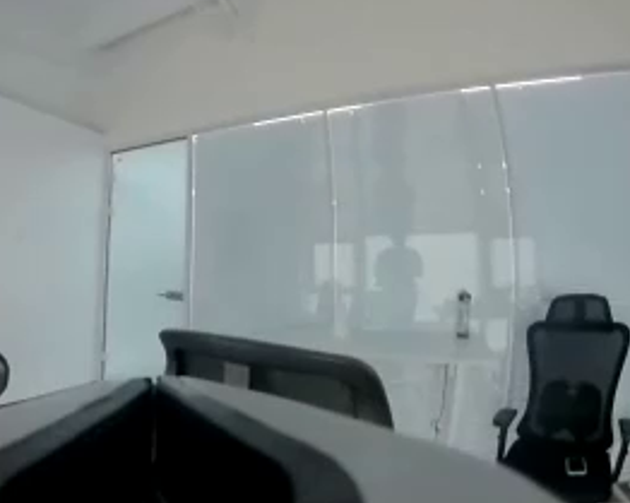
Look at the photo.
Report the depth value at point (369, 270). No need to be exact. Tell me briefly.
Point (369, 270) has a depth from the camera of 2.4 metres.
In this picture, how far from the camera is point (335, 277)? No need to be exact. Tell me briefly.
The range from the camera to point (335, 277) is 2.5 metres.
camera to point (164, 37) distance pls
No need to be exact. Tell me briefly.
From the lens, point (164, 37) is about 2.8 metres away.
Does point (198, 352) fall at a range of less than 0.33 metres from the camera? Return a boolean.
false
